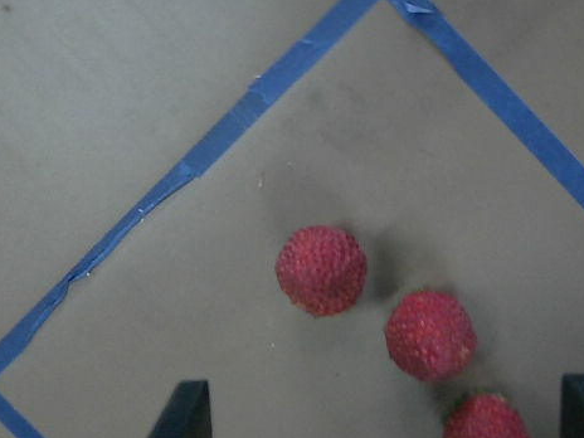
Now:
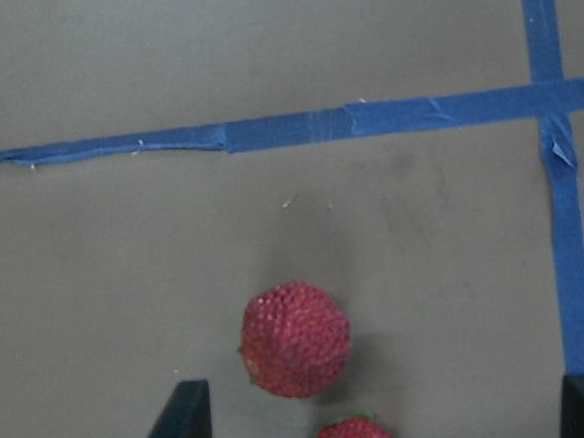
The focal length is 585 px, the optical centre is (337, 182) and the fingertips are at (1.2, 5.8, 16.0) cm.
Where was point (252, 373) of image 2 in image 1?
[307, 310]
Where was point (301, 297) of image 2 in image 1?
[301, 239]
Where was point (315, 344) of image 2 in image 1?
[325, 263]
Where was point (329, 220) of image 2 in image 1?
[296, 174]
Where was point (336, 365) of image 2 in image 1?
[357, 268]
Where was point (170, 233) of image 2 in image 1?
[202, 257]
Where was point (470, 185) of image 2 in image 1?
[372, 79]
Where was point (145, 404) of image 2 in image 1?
[271, 380]
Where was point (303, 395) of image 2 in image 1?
[350, 302]
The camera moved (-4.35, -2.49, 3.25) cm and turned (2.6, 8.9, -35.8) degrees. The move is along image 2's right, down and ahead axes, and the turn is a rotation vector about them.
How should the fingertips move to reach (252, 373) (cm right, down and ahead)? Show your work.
Same point in image 1: (307, 310)
Lens distortion: small
With the camera's turn undone = (307, 310) rotated by (-2.6, -8.9, 35.8) degrees = (138, 269)
Shift in x = 138 - 252 = -114 px
Pixels from centre = 138 - 337 = -199 px
Depth = (focal length * move right - pixels from centre * move ahead) / shift = (585 * (-4.35) - (-199) * 3.25) / (-114) = (-2544.75 - (-646.75)) / (-114) = -1898 / (-114) = 16.6 cm
Right of the camera = (x - centre x) * depth / focal length = (252 - 337) * 16.6 / 585 = -2.4 cm
Down from the camera = (y - centre y) * depth / focal length = (373 - 182) * 16.6 / 585 = 5.4 cm
From the fingertips = (right, down, depth) - fingertips = (-2.4, 5.4, 16.6) - (1.2, 5.8, 16.0) = (-3.6, -0.4, 0.6) cm
Between the fingers? maybe
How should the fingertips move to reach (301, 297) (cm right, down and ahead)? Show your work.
Same point in image 1: (301, 239)
Lens distortion: small
With the camera's turn undone = (301, 239) rotated by (-2.6, -8.9, 35.8) degrees = (178, 205)
Shift in x = 178 - 301 = -123 px
Pixels from centre = 178 - 337 = -159 px
Depth = (focal length * move right - pixels from centre * move ahead) / shift = (585 * (-4.35) - (-159) * 3.25) / (-123) = (-2544.75 - (-516.75)) / (-123) = -2028 / (-123) = 16.5 cm
Right of the camera = (x - centre x) * depth / focal length = (301 - 337) * 16.5 / 585 = -1.0 cm
Down from the camera = (y - centre y) * depth / focal length = (297 - 182) * 16.5 / 585 = 3.2 cm
From the fingertips = (right, down, depth) - fingertips = (-1.0, 3.2, 16.5) - (1.2, 5.8, 16.0) = (-2.2, -2.6, 0.5) cm
Between the fingers? no
